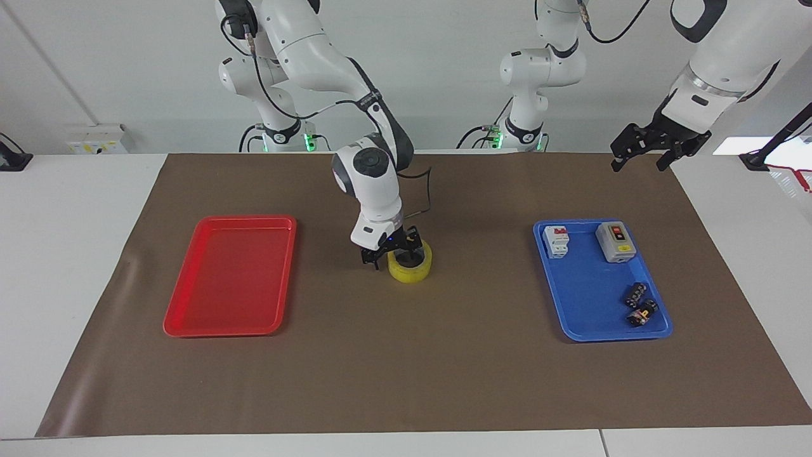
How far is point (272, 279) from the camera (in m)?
0.971
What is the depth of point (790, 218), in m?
1.139
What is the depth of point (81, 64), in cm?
160.6
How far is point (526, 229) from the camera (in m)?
1.078
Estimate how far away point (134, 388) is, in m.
0.819
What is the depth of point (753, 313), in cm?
95.0
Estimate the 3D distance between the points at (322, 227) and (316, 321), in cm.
27.2
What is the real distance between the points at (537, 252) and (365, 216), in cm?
49.0
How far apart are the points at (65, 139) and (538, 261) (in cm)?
222.0
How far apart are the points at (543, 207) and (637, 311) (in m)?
0.359
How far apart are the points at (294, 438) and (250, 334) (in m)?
0.243
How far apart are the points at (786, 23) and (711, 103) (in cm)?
11.1
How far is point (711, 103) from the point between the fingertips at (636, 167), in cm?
21.2
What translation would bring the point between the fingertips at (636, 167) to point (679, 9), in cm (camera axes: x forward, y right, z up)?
-17.9, -4.4, 20.2
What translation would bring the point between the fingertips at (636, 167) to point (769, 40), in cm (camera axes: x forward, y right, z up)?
-27.2, 0.0, 11.1
